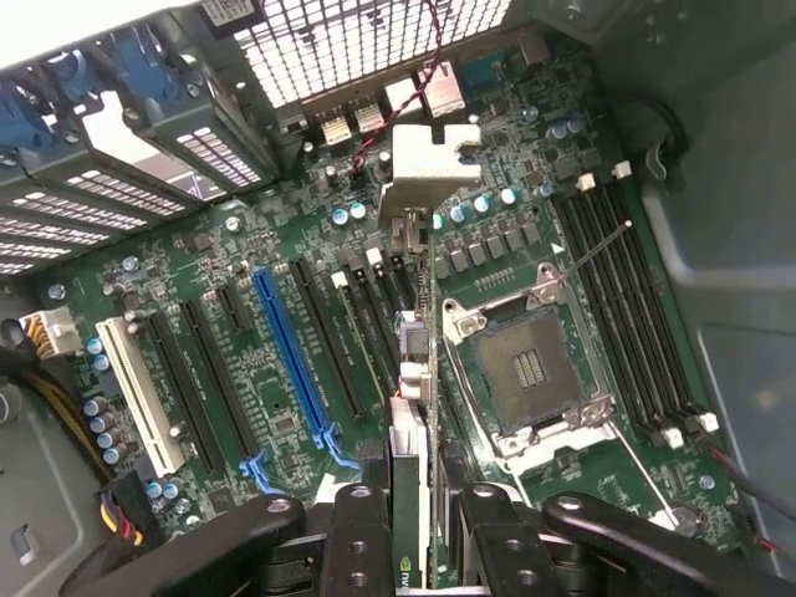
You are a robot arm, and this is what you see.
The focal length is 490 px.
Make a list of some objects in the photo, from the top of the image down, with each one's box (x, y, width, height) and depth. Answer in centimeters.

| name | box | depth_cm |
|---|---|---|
| green computer motherboard | [36, 40, 703, 511] | 26.2 |
| white power connector | [20, 307, 63, 52] | 24.0 |
| black yellow power cable | [20, 369, 93, 114] | 24.6 |

